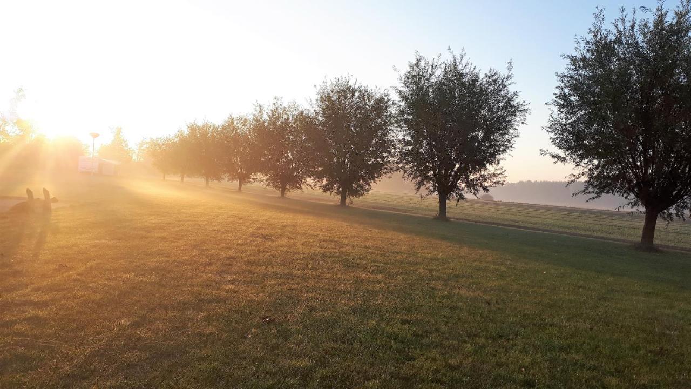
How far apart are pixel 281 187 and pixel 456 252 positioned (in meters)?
31.8

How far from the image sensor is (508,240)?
18.2m

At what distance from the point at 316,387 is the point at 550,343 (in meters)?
4.01

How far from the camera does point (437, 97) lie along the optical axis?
2638cm

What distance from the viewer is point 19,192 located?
28.2 m

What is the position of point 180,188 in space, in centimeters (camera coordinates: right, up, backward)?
(-2504, 86, -5141)

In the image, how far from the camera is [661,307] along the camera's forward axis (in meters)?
7.94

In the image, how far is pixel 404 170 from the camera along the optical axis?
95.5 ft

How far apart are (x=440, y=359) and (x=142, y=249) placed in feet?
30.7

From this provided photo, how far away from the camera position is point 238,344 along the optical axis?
16.0ft

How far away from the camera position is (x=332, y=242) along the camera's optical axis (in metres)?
13.7

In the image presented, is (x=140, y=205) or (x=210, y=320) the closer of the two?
(x=210, y=320)

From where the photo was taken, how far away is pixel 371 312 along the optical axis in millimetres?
6441

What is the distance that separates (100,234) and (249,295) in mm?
8572

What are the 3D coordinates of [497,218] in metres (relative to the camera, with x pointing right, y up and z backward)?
(16.41, -2.59, -36.69)

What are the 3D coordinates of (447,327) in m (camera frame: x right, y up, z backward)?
(1.78, -2.32, -5.91)

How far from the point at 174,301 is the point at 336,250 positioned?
6411 mm

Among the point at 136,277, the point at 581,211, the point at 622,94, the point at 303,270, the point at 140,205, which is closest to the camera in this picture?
the point at 136,277

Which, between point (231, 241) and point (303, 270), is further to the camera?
point (231, 241)

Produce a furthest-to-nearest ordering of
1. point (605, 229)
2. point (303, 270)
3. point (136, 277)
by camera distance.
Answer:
point (605, 229), point (303, 270), point (136, 277)

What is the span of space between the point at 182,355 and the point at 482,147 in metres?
25.9

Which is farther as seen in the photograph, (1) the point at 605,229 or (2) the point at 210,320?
(1) the point at 605,229

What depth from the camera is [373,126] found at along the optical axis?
3291 cm
